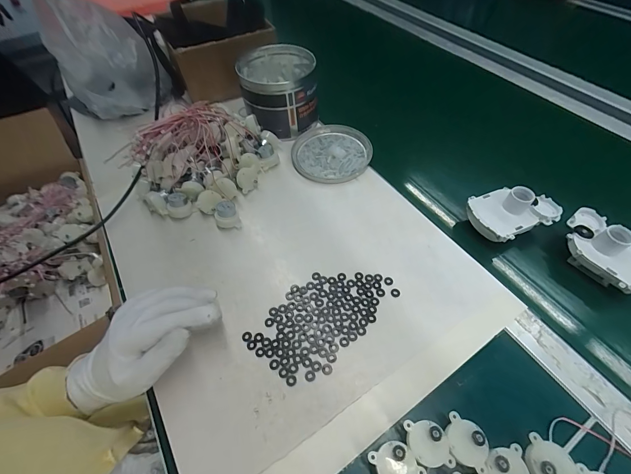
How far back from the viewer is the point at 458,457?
0.241 metres

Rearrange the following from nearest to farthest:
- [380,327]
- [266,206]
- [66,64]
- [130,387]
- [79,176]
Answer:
[130,387] < [380,327] < [266,206] < [66,64] < [79,176]

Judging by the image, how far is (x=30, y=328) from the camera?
49.1 centimetres

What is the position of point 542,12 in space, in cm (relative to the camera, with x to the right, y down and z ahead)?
(78.8, -77.8, 101.2)

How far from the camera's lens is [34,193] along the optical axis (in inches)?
23.73

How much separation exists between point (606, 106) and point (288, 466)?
77.9 cm

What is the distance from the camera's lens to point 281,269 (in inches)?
14.90

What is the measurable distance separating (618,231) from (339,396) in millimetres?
359

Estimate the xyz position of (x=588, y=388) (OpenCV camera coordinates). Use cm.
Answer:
(26.6, 14.7, 28.5)

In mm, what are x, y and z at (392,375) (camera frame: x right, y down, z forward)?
(78, 139, 300)

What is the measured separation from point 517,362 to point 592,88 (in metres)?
0.631

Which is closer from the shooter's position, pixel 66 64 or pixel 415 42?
pixel 66 64

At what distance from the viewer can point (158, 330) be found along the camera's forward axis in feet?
0.907

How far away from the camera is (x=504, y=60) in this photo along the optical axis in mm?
687

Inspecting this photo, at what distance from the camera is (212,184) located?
0.430m

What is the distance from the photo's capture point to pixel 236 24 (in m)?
0.702

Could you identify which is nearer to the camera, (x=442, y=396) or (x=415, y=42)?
(x=442, y=396)

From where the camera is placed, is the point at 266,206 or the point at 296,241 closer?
the point at 296,241

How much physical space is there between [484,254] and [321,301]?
0.246 m

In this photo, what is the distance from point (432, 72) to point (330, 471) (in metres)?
0.853

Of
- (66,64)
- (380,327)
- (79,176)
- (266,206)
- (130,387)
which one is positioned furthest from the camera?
(79,176)

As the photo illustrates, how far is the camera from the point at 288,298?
35.1cm

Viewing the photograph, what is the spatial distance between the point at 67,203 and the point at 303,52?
0.523 metres
